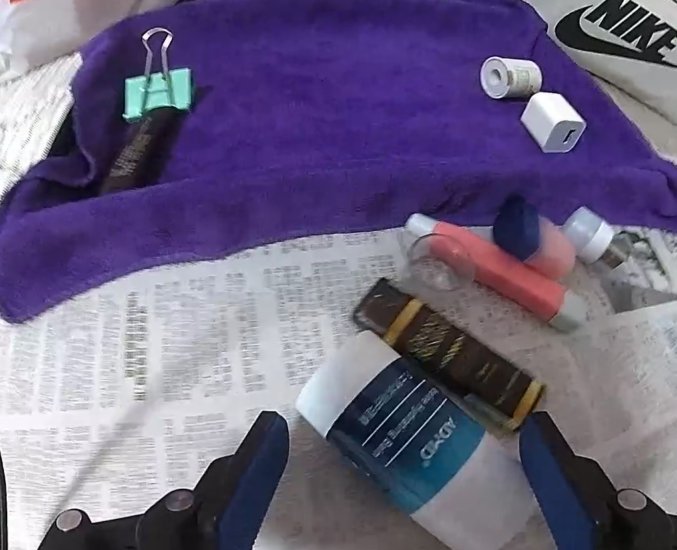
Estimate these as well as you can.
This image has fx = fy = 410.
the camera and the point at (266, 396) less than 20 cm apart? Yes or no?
Yes

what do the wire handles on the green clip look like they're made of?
shiny metal

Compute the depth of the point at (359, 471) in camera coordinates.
I'd say 12.5 cm.

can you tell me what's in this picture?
a robot gripper is reaching toward a white and blue bottle and some other small items on newspaper, with a purple cloth behind them holding a green clip and a couple of little white objects.

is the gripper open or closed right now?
it's open, with its two jaws spread apart.

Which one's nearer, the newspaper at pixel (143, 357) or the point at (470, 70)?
The newspaper at pixel (143, 357) is nearer.

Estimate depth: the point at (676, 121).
It's 28.9 cm away.

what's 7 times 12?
7 times 12 is 84.

